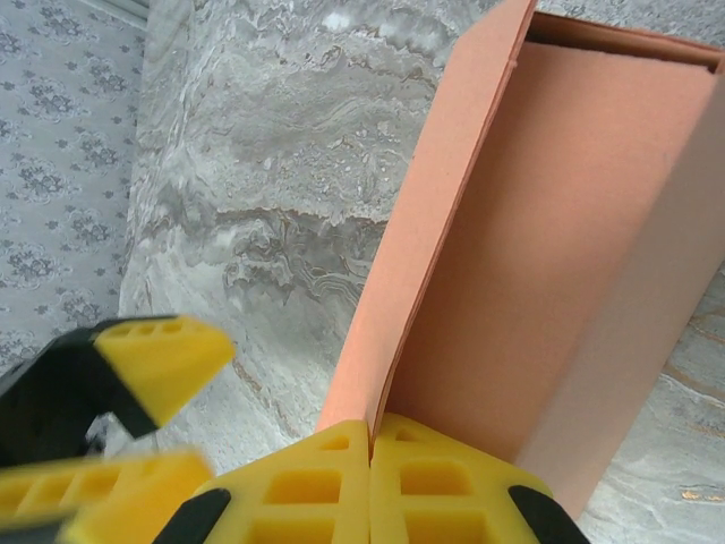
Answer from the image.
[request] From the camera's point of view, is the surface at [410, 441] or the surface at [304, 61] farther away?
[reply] The surface at [304, 61].
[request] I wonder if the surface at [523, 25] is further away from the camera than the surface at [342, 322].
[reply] no
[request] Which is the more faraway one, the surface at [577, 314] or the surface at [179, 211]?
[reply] Looks like the surface at [179, 211].
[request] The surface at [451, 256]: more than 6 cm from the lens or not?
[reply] yes
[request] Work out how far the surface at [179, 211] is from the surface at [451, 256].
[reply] 45.6 cm or so.
